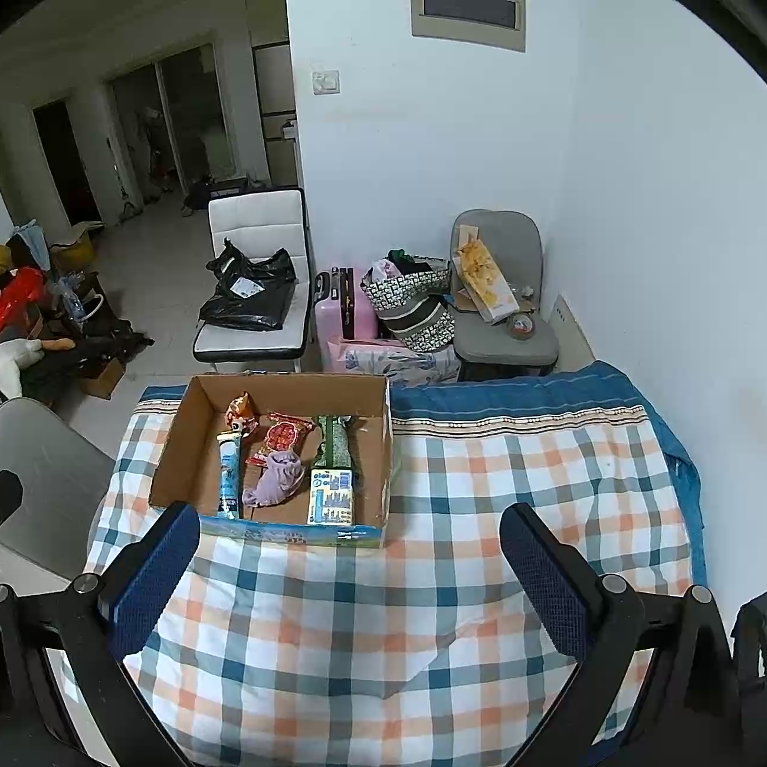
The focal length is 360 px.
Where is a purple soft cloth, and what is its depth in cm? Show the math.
Position in the image: (278, 478)
Opposite edges: (262, 474), (292, 493)
Apparent size = √((292 − 262)² + (493 − 474)²) = 36 px
Physical size ≈ 5.4 cm
Distance from the camera = focal length × physical size / apparent size = 360 × 5.4 / 36 = 54.0 cm
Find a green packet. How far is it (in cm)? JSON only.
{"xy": [333, 442], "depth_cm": 55.7}
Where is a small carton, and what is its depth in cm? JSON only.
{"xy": [331, 496], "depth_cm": 50.1}
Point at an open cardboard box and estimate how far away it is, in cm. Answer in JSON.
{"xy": [174, 461], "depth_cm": 51.8}
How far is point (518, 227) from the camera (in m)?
1.165
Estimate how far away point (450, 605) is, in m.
0.435
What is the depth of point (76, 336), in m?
1.601
